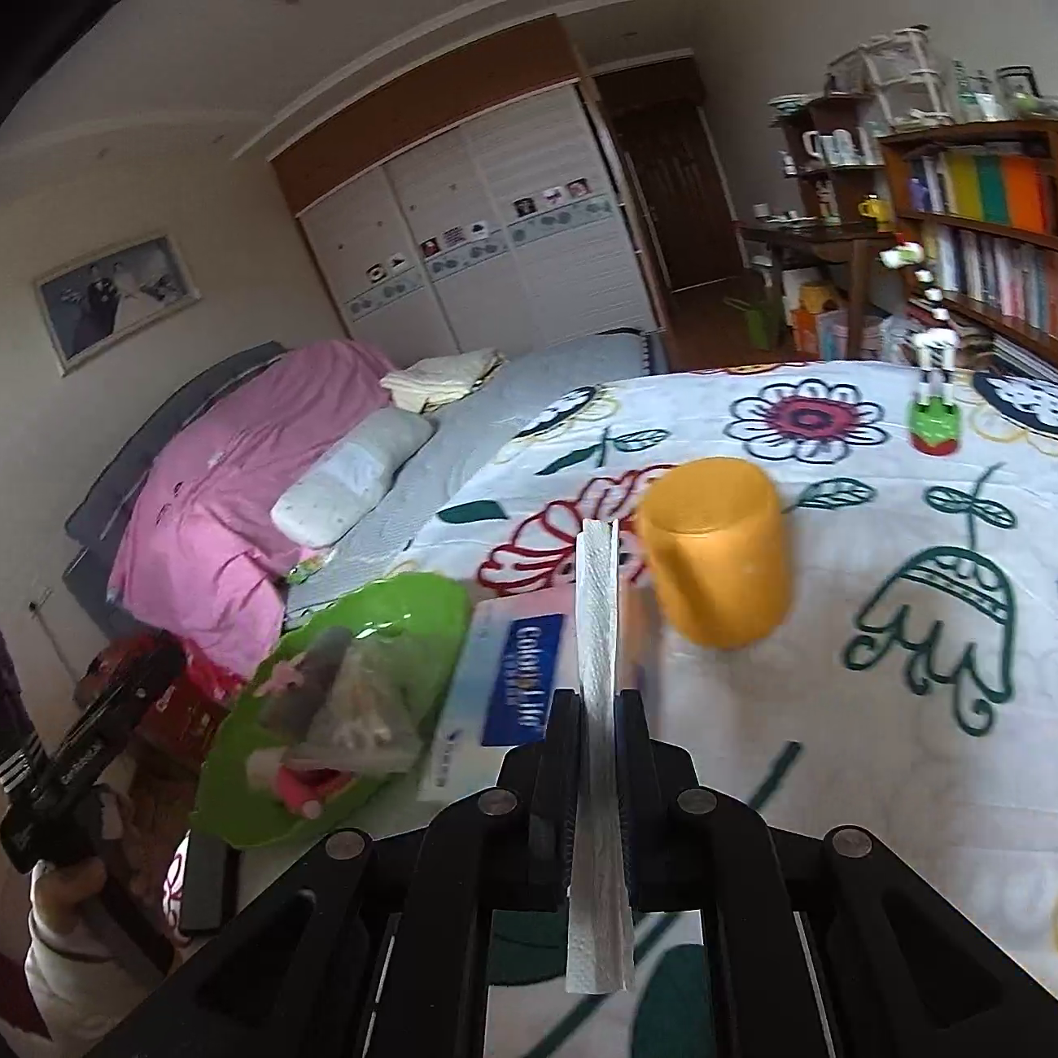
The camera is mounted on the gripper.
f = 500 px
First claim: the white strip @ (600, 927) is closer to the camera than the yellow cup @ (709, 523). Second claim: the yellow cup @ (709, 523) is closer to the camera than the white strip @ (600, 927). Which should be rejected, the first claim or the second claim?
The second claim.
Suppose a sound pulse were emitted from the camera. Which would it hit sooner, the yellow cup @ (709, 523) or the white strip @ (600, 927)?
The white strip.
